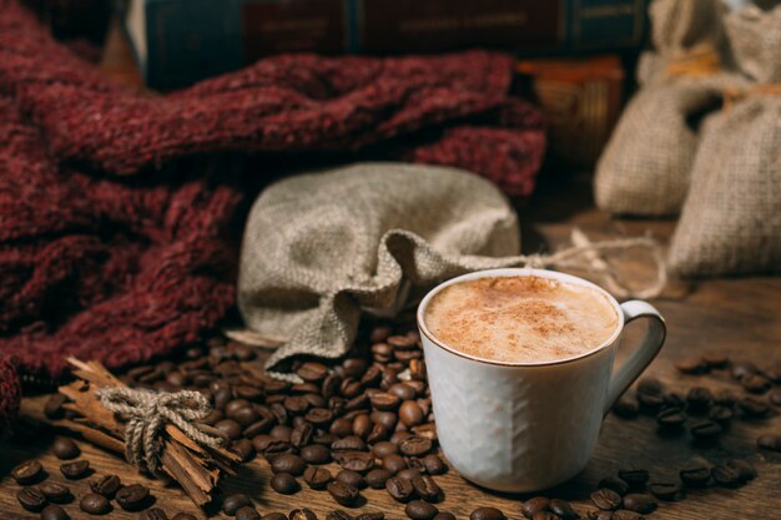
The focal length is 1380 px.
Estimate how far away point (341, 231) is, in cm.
68.5
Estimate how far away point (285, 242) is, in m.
0.68
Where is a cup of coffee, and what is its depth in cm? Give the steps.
Location: (527, 370)
Opposite edges: (454, 465), (594, 286)
Apparent size = sqrt((594 - 454)**2 + (465 - 286)**2) = 227 px
Actual size ~ 9.3 cm
Distance = focal length * actual size / apparent size = 1380 * 9.3 / 227 = 56.5 cm
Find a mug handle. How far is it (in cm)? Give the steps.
Location: (641, 351)
Opposite edges: (606, 413), (653, 306)
Apparent size = sqrt((653 - 606)**2 + (413 - 306)**2) = 117 px
Actual size ~ 5.0 cm
Distance = focal length * actual size / apparent size = 1380 * 5.0 / 117 = 59.0 cm
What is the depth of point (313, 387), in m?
0.64
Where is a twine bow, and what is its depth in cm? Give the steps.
Location: (155, 420)
Opposite edges: (101, 403), (221, 439)
Apparent size = sqrt((221 - 101)**2 + (439 - 403)**2) = 125 px
Actual size ~ 5.3 cm
Distance = focal length * actual size / apparent size = 1380 * 5.3 / 125 = 58.5 cm
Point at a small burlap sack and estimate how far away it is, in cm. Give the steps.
Location: (369, 250)
Opposite edges: (238, 283), (646, 238)
Apparent size = sqrt((646 - 238)**2 + (283 - 238)**2) = 410 px
Actual size ~ 20.6 cm
Distance = focal length * actual size / apparent size = 1380 * 20.6 / 410 = 69.3 cm
